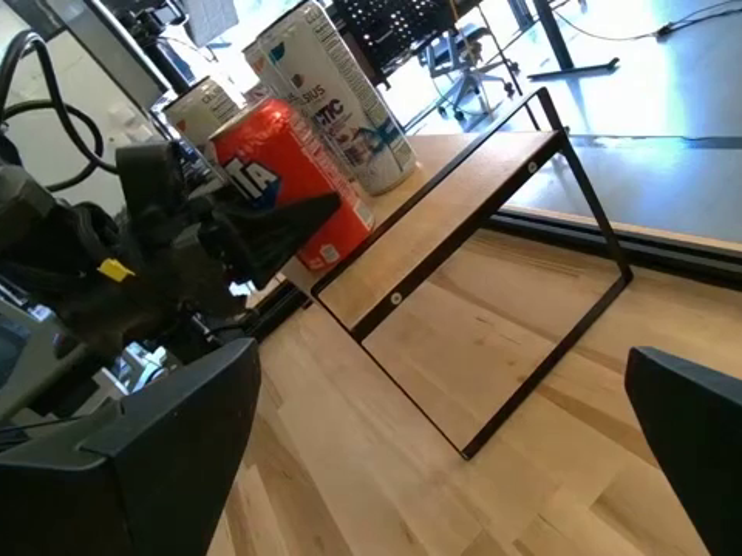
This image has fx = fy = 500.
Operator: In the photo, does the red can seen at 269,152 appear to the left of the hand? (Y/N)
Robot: Y.
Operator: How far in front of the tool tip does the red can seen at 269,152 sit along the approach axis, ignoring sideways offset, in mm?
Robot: 240
